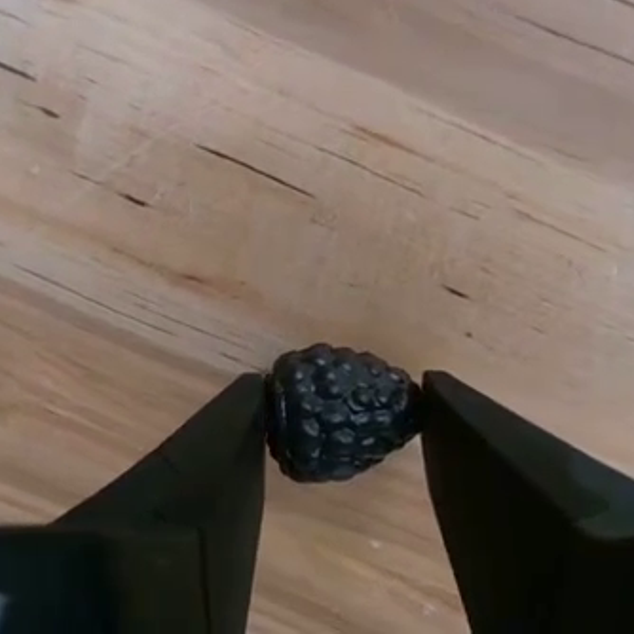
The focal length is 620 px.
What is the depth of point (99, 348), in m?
0.116
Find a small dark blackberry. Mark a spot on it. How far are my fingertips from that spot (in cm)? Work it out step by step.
Where the fingertips would meet: pixel (352, 398), depth ~ 10.9 cm
Small dark blackberry: pixel (336, 412), depth ~ 9.7 cm
Forward = object depth - fingertip depth = 9.7 - 10.9 = -1.2 cm
Right of the fingertips ~ -0.4 cm
Down from the fingertips ~ 0.0 cm
Total distance = sqrt(forward**2 + right**2 + down**2) = sqrt((-1.2)**2 + (-0.4)**2 + 0.0**2) = 1.3 cm
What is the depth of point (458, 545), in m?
0.087
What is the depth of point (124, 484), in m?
0.067
